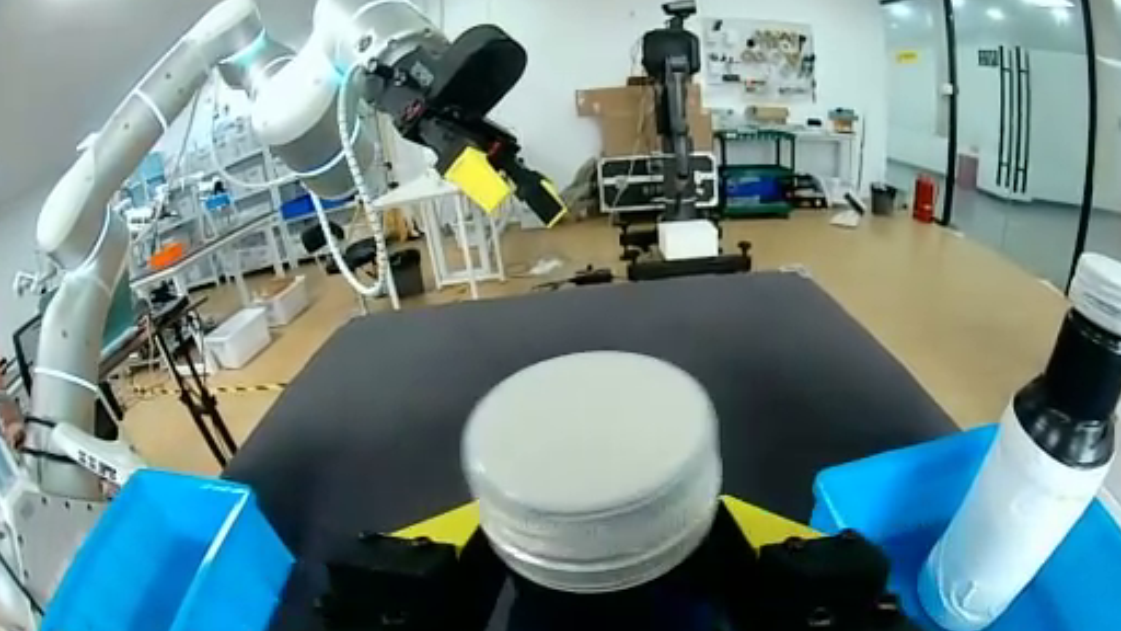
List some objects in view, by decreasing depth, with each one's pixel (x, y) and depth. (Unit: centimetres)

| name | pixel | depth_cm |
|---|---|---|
| white pegboard | [765, 60] | 370.1 |
| black trash can | [883, 198] | 369.0 |
| cardboard box | [625, 117] | 352.4 |
| red fire extinguisher | [925, 187] | 349.6 |
| black trash can | [406, 264] | 254.3 |
| white storage bin | [290, 301] | 254.3 |
| white storage bin | [244, 336] | 205.7 |

